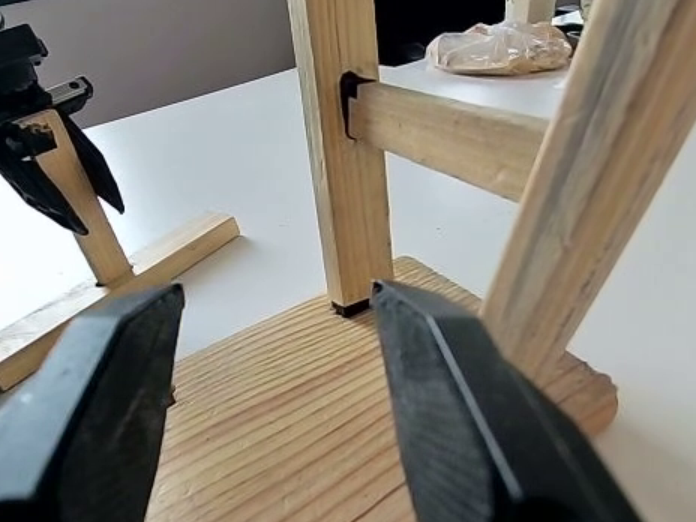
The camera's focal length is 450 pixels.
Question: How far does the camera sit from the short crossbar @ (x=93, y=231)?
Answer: 0.292 meters.

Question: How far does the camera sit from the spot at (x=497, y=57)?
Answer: 0.681 meters.

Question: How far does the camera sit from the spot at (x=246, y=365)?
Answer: 0.223 meters.

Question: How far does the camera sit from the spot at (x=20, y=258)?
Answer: 0.384 meters.

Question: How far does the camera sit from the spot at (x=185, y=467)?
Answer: 0.179 meters.

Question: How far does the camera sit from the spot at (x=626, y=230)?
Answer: 0.136 meters.

